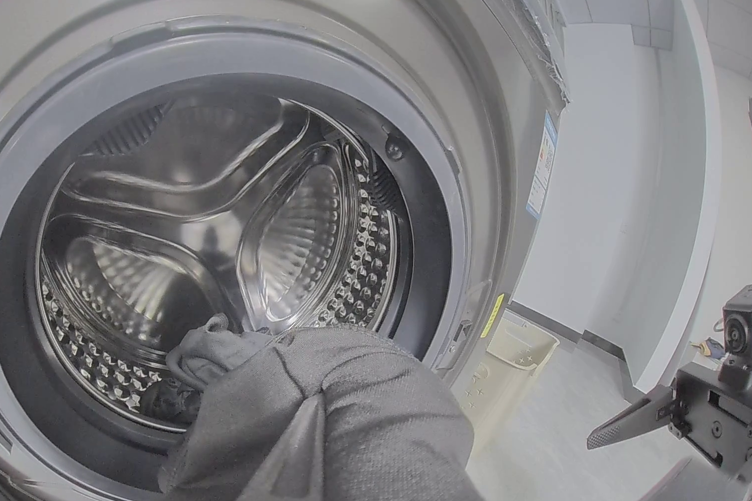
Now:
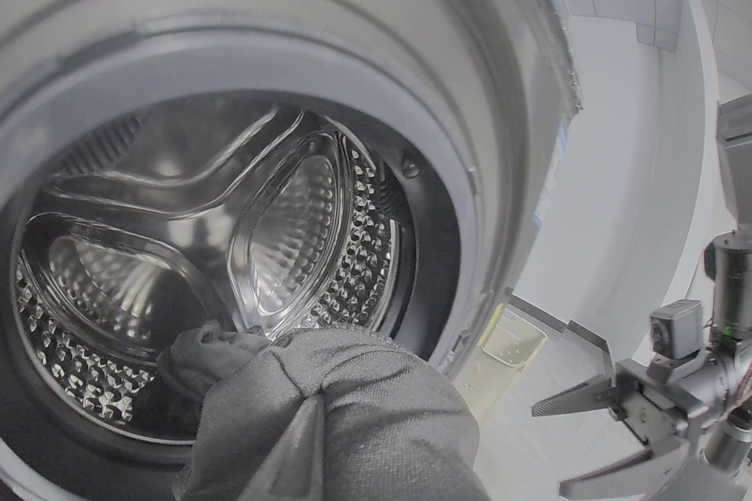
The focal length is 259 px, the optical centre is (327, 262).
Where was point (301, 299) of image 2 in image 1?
[309, 306]
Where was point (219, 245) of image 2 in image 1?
[228, 250]
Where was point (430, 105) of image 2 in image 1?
[407, 93]
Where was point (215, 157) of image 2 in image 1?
[225, 166]
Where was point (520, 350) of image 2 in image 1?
[532, 357]
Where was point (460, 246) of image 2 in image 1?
[451, 226]
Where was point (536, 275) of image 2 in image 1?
[546, 286]
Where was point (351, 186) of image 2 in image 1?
[354, 194]
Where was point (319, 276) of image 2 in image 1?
[326, 283]
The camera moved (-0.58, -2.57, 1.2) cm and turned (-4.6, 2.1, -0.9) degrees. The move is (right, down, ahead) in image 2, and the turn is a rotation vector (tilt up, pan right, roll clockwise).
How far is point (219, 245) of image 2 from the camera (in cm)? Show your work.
Match in image 1: (228, 250)
Lens distortion: small
With the camera's turn undone = (228, 250) rotated by (4.6, -2.1, 0.9) degrees = (217, 227)
Disparity in y = 227 - 245 = -18 px
Pixels from centre = 227 - 262 = -35 px
Depth = (focal length * move down - pixels from centre * move ahead) / disparity = (259 * (-2.57) - (-35) * 1.2) / (-18) = (-665.63 - (-42)) / (-18) = -623.63 / (-18) = 34.6 cm
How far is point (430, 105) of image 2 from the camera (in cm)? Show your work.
Match in image 1: (407, 93)
Lens distortion: too large to triangulate
Depth by eye ~ 9.1 cm
